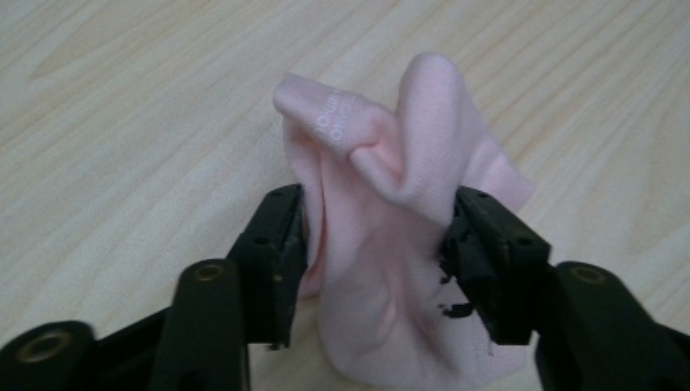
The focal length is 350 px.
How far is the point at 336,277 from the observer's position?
0.095 meters

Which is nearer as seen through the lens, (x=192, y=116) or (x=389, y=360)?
(x=389, y=360)

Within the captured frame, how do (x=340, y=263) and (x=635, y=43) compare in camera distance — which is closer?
(x=340, y=263)

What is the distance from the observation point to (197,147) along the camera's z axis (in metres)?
0.124

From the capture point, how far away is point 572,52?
137 mm

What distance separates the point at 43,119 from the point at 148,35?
47mm

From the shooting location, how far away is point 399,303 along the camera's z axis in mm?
98

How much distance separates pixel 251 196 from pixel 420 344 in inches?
2.82

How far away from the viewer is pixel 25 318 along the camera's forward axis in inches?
4.46

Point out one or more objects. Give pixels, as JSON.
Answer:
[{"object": "sock", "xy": [391, 147]}]

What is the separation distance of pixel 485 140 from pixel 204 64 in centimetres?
10.2

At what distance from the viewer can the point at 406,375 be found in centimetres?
9.5

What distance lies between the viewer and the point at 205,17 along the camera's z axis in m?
0.132

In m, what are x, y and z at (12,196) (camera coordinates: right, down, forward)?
(-0.113, 0.000, 0.119)

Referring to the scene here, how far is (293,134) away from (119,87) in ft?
0.246

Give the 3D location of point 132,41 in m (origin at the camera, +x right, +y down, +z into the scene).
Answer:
(-0.078, -0.057, 0.129)

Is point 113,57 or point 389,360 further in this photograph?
point 113,57

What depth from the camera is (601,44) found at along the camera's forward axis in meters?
0.138
